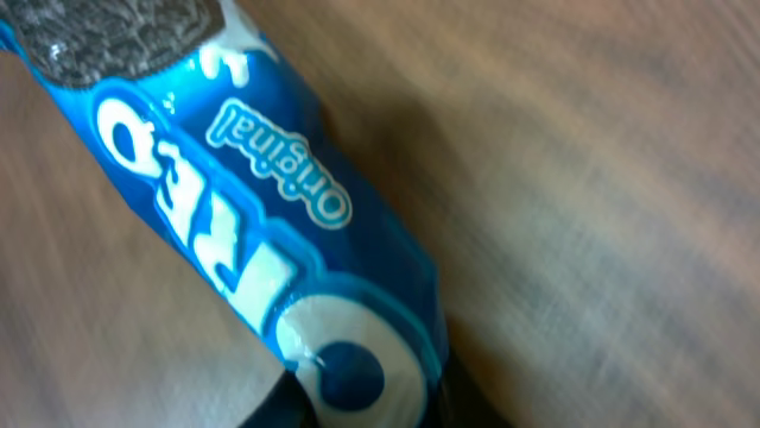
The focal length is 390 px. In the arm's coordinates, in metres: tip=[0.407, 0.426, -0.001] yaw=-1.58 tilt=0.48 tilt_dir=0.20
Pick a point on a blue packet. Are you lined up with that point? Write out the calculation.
Blue packet: at (188, 105)
Spot straight below the gripper: (375, 353)
Offset right in the image ≈ -0.031 m
Offset up in the image ≈ 0.053 m
Image right, in the arm's axes = (cos(yaw), sin(yaw)) = (cos(-1.58), sin(-1.58)) = (-0.009, -1.000)
Image up, in the arm's axes = (-sin(yaw), cos(yaw)) = (1.000, -0.009)
Move = offset right * image right + offset up * image up = -0.031 * (-0.009, -1.000) + 0.053 * (1.000, -0.009) = (0.053, 0.031) m
Target = tip + move = (0.407, 0.426) + (0.053, 0.031) = (0.460, 0.457) m
Length of the move = sqrt(0.053^2 + 0.031^2) = 0.061 m
Lined up (within 0.02 m)? 0.061 >= 0.02, so no
